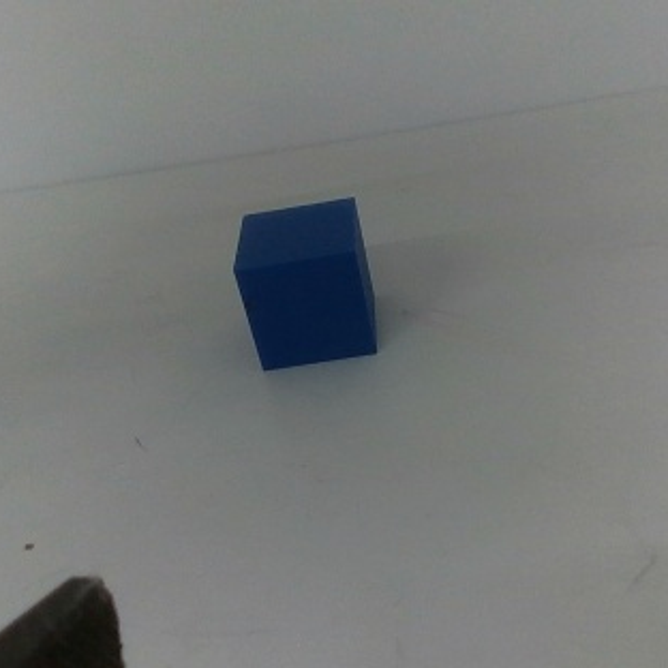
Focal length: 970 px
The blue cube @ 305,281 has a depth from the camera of 39.8 cm.
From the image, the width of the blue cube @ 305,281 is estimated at 5.3 cm.
